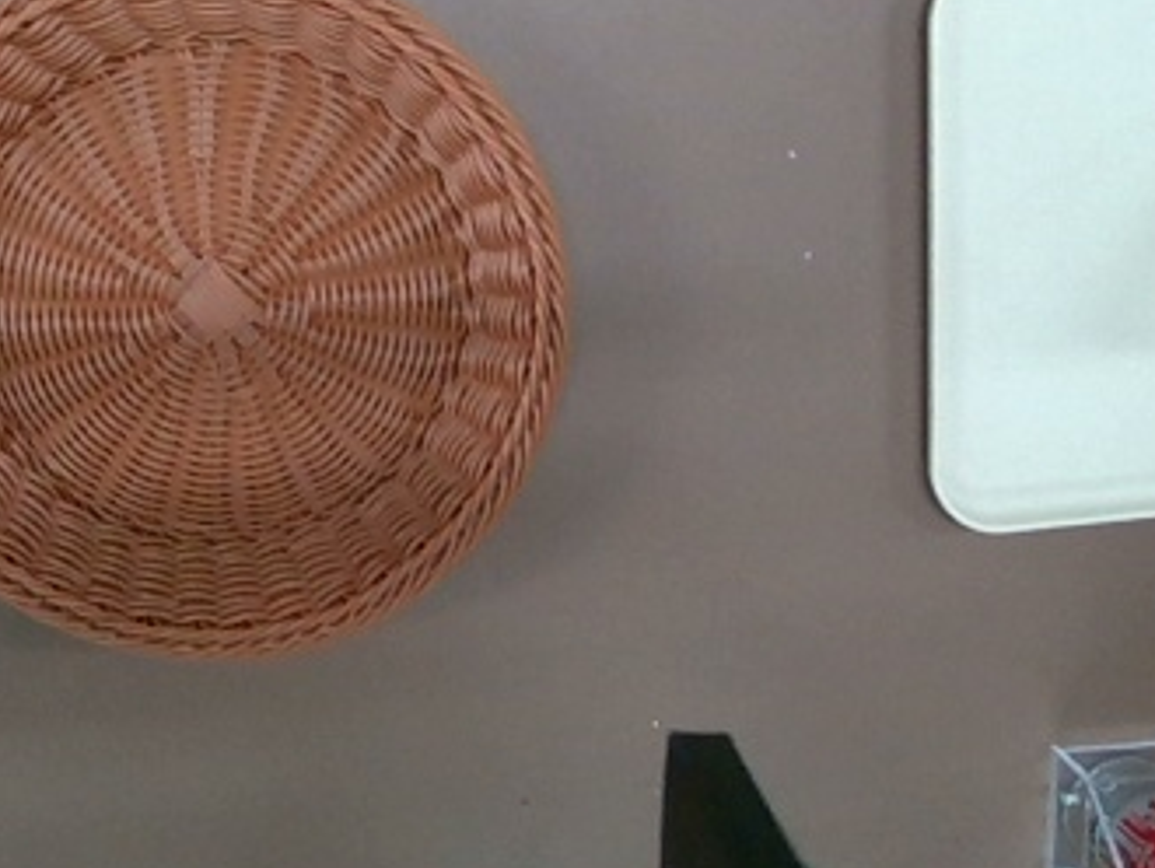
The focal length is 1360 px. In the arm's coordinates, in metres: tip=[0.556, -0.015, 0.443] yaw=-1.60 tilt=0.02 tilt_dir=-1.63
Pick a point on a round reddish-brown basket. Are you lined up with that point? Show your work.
Round reddish-brown basket: pixel (201, 295)
Going straight down, the gripper lands at: (321, 276)
Error right in the picture ≈ -0.052 m
Error up in the picture ≈ -0.008 m
Picture right, in the arm's axes = (cos(yaw), sin(yaw)) = (cos(-1.60), sin(-1.60)) = (-0.029, -1.000)
Picture up, in the arm's axes = (-sin(yaw), cos(yaw)) = (1.000, -0.029)
Move = error right · picture right + error up · picture up = -0.052 · (-0.029, -1.000) + (-0.008) · (1.000, -0.029) = (-0.006, 0.052) m
Target = tip + move = (0.556, -0.015) + (-0.006, 0.052) = (0.550, 0.037) m
Length of the move = √((-0.006)² + 0.052²) = 0.052 m
Lined up (within 0.02 m)? 0.052 ≥ 0.02, so no
